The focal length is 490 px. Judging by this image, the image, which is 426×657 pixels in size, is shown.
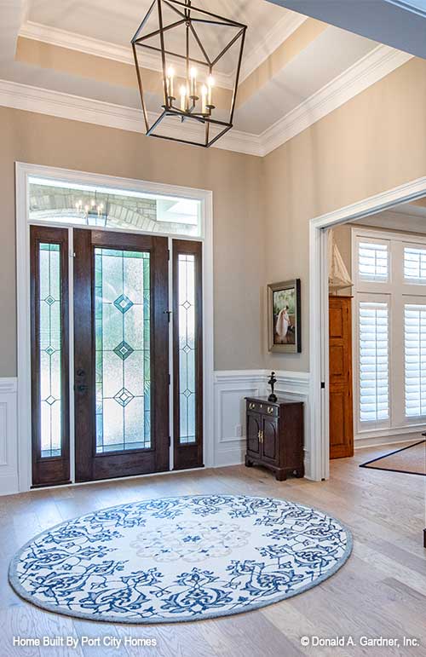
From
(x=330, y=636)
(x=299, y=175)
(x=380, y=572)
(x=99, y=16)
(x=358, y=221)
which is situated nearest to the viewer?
(x=330, y=636)

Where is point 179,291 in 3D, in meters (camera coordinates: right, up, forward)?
(-0.36, 0.40, 5.26)

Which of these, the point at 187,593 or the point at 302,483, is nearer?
the point at 187,593

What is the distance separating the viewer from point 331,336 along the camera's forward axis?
5.74 metres

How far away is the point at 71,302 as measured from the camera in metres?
4.73

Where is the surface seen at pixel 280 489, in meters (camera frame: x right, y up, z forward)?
(0.63, -1.49, 4.51)

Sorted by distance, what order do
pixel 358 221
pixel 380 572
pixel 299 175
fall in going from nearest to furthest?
1. pixel 380 572
2. pixel 299 175
3. pixel 358 221

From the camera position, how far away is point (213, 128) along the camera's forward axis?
5375 millimetres

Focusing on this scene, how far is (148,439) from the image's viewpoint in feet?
16.6

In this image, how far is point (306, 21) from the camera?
12.8ft

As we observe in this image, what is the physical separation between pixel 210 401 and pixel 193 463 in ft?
2.23

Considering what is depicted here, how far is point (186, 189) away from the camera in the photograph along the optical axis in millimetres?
5285

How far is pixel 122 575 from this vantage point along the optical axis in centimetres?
285

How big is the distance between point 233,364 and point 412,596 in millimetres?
3207

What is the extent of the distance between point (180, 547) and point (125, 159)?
12.2ft

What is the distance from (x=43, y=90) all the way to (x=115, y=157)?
861 millimetres

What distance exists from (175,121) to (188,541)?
407cm

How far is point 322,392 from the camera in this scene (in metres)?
4.84

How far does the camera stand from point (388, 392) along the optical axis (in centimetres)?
649

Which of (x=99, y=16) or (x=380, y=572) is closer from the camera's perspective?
(x=380, y=572)

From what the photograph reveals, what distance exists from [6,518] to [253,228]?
386 centimetres

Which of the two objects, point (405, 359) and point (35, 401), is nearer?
point (35, 401)

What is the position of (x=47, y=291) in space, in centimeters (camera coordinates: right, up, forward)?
(-159, 36, 467)
